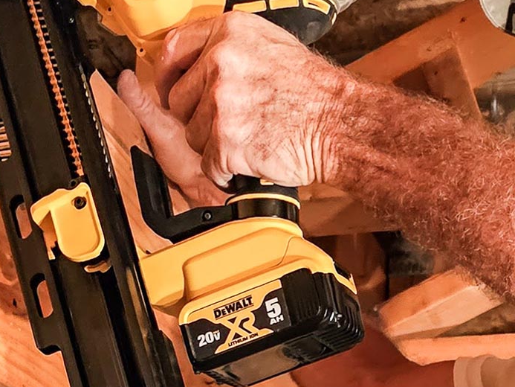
Operator: What's the distance from my viewpoint to the black plastic housing near (41, 164)? No need to be exact. Say it as you would aloud.
Robot: eighty-seven centimetres
Operator: Work out how far the spot at pixel (239, 185) is from the camera's viewpoint. No need to be exact. Say it as you would aloud.
Robot: eighty-six centimetres
Operator: dist the battery pack near (273, 329) to the black plastic housing near (41, 164)? No need to be exact. Say it as you would aloud.
Robot: seventeen centimetres
Operator: Estimate depth: the battery pack. No need to be exact. Say it as you would aloud.
Robot: eighty-one centimetres
Operator: How far away does the spot at pixel (469, 197) sit from the point where this was shot? No need to be exact. Say it as you would aloud.
Robot: eighty-one centimetres
